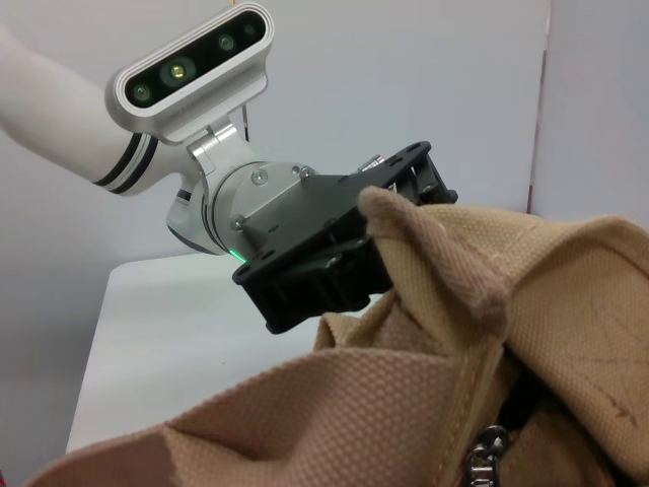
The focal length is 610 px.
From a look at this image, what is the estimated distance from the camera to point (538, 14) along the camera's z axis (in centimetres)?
76.7

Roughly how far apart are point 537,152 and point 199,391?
56.9 cm

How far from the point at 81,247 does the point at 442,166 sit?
0.476 meters

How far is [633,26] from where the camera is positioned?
67.7 cm

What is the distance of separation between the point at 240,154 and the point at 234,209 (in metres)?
0.051

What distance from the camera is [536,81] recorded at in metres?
0.809

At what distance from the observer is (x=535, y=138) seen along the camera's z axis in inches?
33.52

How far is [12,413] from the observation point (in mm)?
840

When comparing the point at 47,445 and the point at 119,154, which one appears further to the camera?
the point at 47,445

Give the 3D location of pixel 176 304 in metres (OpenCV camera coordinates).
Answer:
(-0.170, 0.066, 0.679)

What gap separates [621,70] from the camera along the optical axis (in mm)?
706

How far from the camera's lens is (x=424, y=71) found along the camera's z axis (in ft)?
2.530

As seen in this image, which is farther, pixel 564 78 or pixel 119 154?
pixel 564 78

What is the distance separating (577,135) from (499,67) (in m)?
0.132

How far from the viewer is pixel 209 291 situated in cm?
70.5

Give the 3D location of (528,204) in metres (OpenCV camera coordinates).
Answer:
(0.289, -0.059, 0.904)

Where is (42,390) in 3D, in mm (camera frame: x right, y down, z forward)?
(-387, 194, 829)

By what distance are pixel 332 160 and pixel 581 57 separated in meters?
0.327

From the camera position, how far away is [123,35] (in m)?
0.684

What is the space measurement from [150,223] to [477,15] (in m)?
0.471
